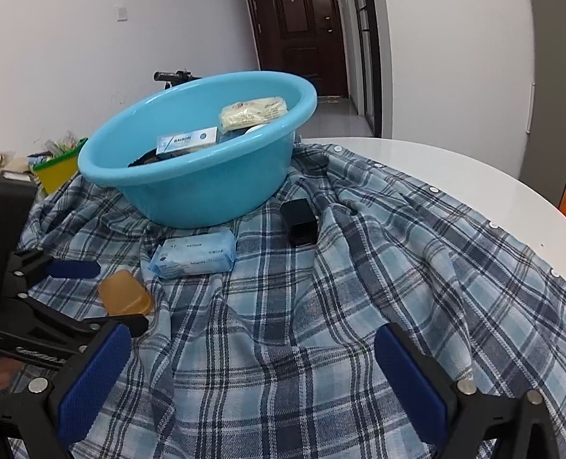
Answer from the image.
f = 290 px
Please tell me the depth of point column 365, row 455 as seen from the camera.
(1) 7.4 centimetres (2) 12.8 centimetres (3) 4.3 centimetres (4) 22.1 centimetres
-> 2
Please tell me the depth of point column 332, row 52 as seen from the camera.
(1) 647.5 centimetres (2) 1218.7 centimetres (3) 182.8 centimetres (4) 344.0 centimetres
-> 4
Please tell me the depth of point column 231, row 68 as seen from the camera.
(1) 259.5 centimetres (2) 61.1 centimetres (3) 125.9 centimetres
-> 1
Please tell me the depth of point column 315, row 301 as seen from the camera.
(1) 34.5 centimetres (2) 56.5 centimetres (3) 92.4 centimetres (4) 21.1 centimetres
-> 4
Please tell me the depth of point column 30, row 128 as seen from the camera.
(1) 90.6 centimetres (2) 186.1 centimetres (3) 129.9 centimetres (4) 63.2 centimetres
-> 4
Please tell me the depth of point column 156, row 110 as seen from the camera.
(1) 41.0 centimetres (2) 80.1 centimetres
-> 1
